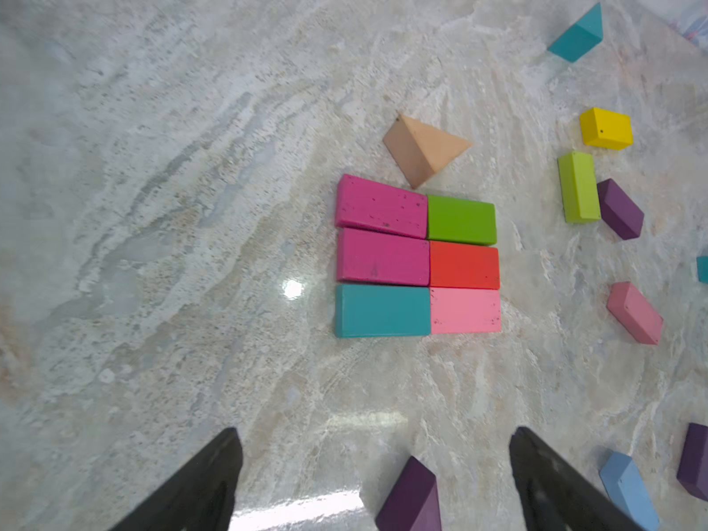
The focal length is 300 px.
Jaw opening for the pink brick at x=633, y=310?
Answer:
3.3 centimetres
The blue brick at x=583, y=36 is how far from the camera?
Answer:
28.5 centimetres
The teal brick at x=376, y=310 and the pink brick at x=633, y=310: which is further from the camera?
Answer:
the pink brick
